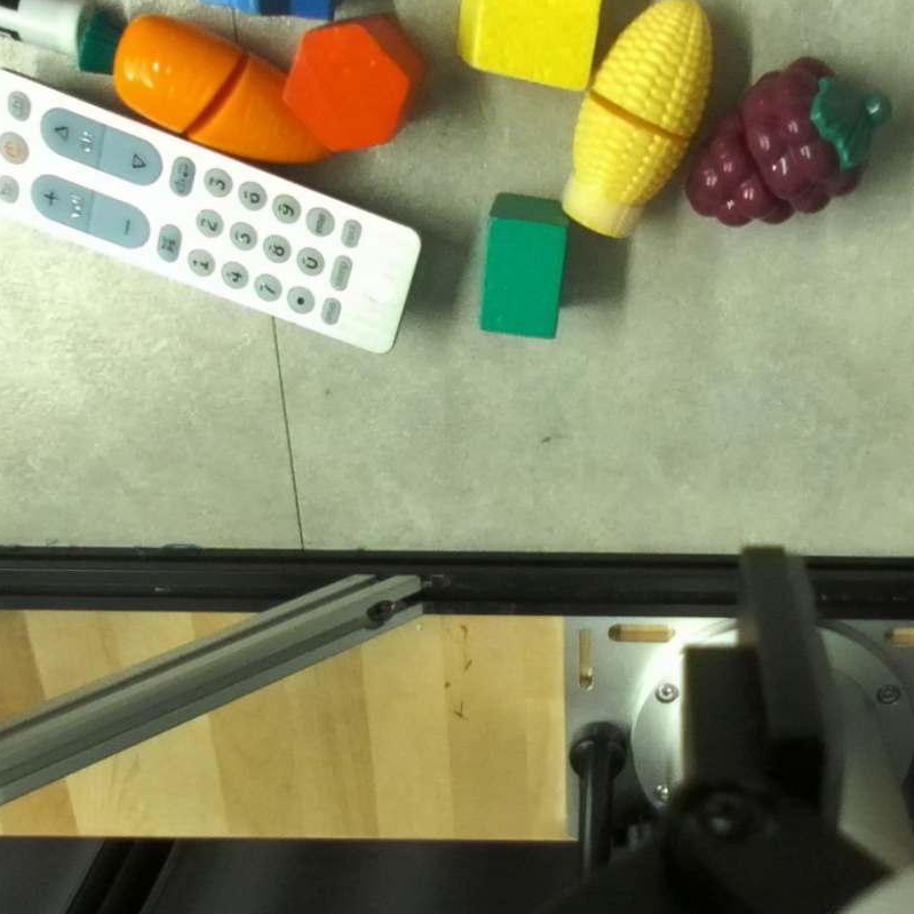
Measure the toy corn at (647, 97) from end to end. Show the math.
Physical span ~ 7.8 cm
Edges: (584, 224), (695, 3)
Span in the image = sqrt((695 - 584)**2 + (224 - 3)**2) = 247 px
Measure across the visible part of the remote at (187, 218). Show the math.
Physical span ~ 4.7 cm
Edges: (167, 275), (213, 151)
Span in the image = sqrt((213 - 167)**2 + (275 - 151)**2) = 132 px
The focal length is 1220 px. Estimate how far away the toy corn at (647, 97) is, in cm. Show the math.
Depth = focal length * physical span / span in the image = 1220 * 7.8 / 247 = 38.5 cm
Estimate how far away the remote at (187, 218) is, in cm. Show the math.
Depth = focal length * physical span / span in the image = 1220 * 4.7 / 132 = 43.4 cm
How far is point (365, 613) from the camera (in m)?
0.487
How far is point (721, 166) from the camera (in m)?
0.403
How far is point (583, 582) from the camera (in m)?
0.506
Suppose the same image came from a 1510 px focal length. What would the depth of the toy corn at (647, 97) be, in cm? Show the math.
Depth = focal length * physical span / span in the image = 1510 * 7.8 / 247 = 47.7 cm
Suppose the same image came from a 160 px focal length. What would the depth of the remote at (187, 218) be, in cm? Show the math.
Depth = focal length * physical span / span in the image = 160 * 4.7 / 132 = 5.7 cm
